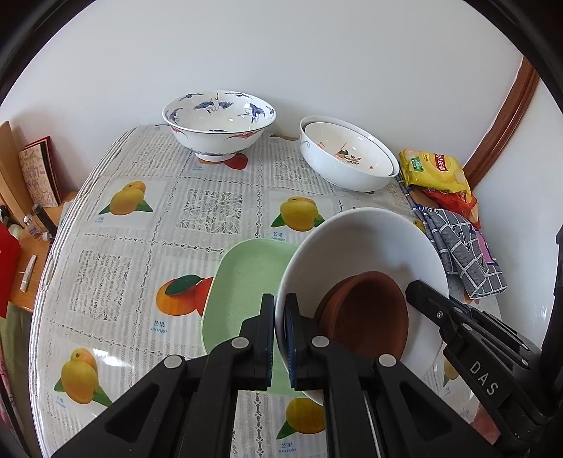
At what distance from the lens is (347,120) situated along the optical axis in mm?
413

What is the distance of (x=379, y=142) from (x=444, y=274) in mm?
364

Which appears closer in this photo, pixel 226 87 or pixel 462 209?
pixel 226 87

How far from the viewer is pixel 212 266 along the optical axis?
230 millimetres

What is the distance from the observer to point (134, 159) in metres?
0.292

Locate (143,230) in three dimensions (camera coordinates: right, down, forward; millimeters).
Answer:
(-165, -18, 230)

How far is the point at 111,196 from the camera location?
0.800 ft

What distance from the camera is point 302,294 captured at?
118mm

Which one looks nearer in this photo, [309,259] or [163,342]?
[309,259]

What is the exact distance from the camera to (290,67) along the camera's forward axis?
313 millimetres

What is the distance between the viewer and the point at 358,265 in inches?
5.71

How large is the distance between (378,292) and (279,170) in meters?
0.278

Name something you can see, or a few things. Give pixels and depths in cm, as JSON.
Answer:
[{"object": "crane bowl", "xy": [218, 123], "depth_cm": 35.0}, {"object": "wide white bowl", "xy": [345, 173], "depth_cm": 29.8}, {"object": "green plate", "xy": [243, 282], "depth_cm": 20.9}, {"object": "table", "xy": [116, 242], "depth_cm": 21.2}]

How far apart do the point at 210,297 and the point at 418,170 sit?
18.46 inches

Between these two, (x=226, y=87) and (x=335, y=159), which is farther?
(x=226, y=87)

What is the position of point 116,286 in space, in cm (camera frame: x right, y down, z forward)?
(-17.7, 4.4, 18.7)

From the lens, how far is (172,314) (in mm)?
192

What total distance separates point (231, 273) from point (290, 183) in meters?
0.192
